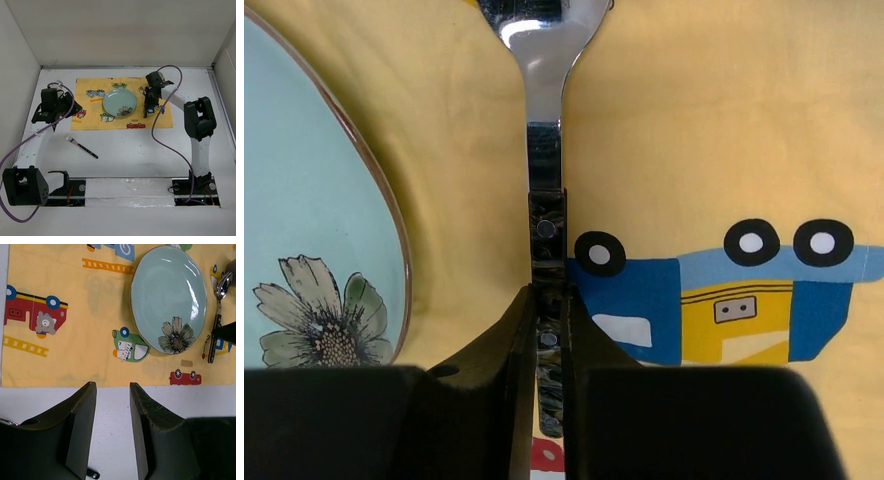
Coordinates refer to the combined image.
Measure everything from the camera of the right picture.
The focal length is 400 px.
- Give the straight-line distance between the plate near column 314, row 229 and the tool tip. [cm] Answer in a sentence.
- Measured from the fingertips, the plate near column 314, row 229 is 10.6 centimeters away.
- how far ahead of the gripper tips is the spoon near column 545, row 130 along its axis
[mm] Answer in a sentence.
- Counting only the direction the gripper points, the spoon near column 545, row 130 is ahead of the jaw tips by 26 millimeters.
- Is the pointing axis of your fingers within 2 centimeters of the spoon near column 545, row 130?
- Nope.
